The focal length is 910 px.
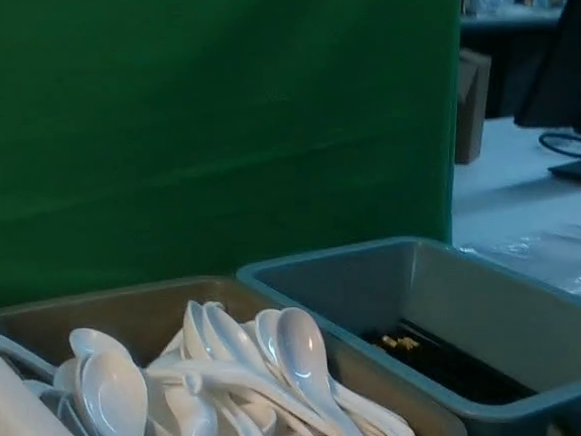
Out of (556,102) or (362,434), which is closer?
(362,434)

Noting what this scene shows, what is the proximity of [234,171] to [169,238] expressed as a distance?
8.0cm

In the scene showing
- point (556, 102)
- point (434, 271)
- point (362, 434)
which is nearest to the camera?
point (362, 434)

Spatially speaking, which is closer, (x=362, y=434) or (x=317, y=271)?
(x=362, y=434)

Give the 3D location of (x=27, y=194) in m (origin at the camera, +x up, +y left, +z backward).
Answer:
(0.017, 0.196, -0.674)

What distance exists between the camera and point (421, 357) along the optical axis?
32.62 inches

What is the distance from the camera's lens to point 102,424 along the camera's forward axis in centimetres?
54.5

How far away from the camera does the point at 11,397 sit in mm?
436

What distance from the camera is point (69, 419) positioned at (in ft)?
1.811

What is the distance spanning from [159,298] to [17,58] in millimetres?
216

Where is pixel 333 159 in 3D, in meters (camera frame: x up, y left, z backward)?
(0.054, -0.040, -0.846)

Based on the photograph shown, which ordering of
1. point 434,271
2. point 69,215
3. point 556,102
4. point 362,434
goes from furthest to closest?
point 556,102, point 434,271, point 69,215, point 362,434

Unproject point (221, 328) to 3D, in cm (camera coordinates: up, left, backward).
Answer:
(-7.8, 4.9, -63.5)

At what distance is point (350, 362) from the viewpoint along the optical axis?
633 millimetres

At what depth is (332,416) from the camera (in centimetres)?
57.2

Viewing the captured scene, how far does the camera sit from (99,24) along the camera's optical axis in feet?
2.205

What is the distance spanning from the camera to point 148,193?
73.5 cm

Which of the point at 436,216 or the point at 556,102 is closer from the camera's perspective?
the point at 436,216

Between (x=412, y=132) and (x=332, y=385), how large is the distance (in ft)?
1.180

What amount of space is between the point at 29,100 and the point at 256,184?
220 mm

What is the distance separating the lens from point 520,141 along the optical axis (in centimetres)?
189.0

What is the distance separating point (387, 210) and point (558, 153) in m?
0.995

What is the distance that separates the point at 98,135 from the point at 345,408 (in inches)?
11.19
